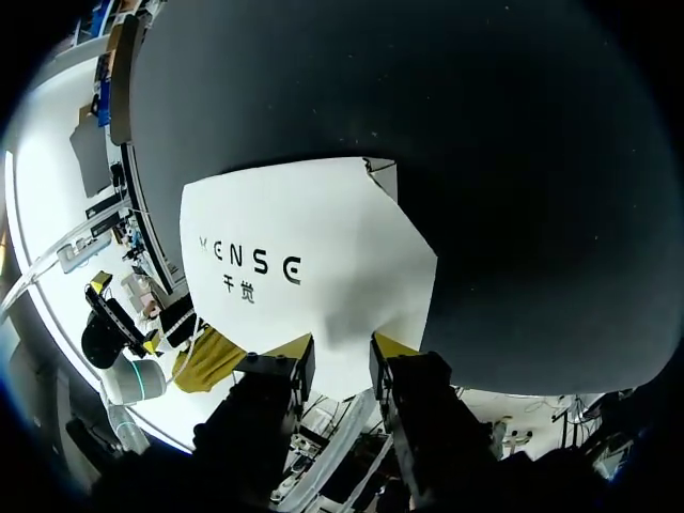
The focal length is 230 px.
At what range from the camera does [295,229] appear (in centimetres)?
11.5

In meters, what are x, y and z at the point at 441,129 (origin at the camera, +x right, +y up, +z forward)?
(0.052, 0.067, 0.097)

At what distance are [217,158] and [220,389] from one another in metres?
2.983

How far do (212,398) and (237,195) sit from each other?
10.038 feet

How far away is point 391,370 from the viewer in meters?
0.074

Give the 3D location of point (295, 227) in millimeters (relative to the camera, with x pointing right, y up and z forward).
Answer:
(-26, 16, 115)

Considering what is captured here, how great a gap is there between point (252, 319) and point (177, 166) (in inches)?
11.34

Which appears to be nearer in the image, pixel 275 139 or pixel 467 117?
pixel 467 117

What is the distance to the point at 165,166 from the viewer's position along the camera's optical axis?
288 mm

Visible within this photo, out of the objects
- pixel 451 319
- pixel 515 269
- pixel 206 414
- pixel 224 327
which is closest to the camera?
pixel 515 269

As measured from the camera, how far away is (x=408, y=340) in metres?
0.110

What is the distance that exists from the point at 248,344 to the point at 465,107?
21.6 centimetres

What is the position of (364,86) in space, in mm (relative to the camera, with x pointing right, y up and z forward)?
(12, 100, 104)

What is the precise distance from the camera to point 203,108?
0.575 ft

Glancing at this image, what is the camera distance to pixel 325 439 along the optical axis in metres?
0.934

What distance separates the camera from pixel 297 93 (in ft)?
0.409

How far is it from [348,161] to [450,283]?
9.9 centimetres

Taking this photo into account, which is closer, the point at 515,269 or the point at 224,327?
the point at 515,269

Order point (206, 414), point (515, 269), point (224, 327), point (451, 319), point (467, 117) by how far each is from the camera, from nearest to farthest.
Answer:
point (467, 117) < point (515, 269) < point (451, 319) < point (224, 327) < point (206, 414)

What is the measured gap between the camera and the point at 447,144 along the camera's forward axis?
0.328ft

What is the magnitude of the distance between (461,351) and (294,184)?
175 millimetres

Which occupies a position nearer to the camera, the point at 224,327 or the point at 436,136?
the point at 436,136

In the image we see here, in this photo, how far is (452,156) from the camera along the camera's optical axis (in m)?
0.102
